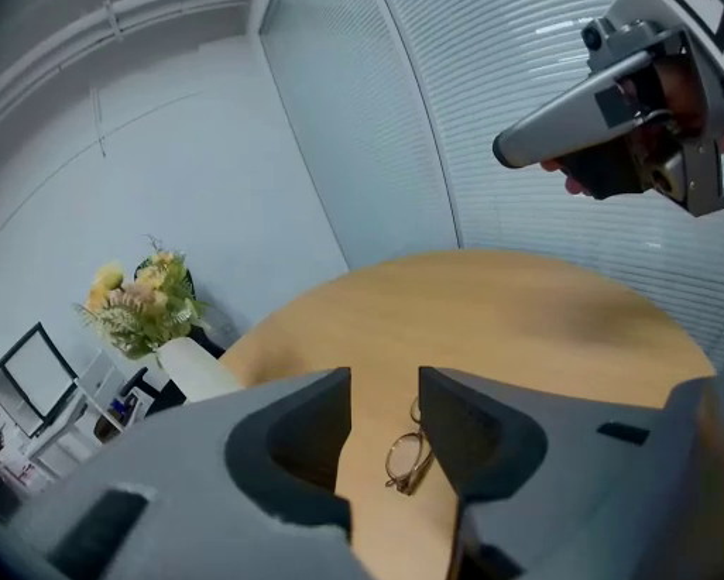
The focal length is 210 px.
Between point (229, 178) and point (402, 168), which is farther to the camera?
point (229, 178)

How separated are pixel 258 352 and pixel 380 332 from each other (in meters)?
0.321

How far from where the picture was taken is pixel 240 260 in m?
1.587

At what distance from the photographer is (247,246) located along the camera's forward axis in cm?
156.4

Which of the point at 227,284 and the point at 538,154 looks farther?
the point at 227,284

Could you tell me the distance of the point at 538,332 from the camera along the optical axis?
0.261m

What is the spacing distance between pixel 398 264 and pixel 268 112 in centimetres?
158.4

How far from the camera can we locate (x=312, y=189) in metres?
1.488

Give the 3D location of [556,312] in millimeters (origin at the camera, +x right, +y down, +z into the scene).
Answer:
(315, 46, 267)

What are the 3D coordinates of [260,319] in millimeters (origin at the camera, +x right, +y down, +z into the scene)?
(-891, 270, 1805)

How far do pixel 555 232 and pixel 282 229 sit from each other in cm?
164.7

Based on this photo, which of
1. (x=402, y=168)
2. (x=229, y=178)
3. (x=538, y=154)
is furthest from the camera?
(x=229, y=178)

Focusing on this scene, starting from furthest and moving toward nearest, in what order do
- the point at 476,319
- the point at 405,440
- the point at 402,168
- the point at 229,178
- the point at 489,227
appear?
1. the point at 229,178
2. the point at 402,168
3. the point at 489,227
4. the point at 476,319
5. the point at 405,440

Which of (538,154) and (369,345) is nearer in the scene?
(538,154)

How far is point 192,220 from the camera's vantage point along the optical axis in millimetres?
1339

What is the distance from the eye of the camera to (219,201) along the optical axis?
4.531 ft

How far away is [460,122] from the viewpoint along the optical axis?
18.13 inches

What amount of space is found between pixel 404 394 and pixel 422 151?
720 millimetres

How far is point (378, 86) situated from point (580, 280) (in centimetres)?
86.7

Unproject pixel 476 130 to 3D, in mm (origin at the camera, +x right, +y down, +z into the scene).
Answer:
(316, -445, 444)

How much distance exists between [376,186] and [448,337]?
81.9 cm

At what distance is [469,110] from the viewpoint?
0.421 meters

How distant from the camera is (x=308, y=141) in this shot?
3.827 ft
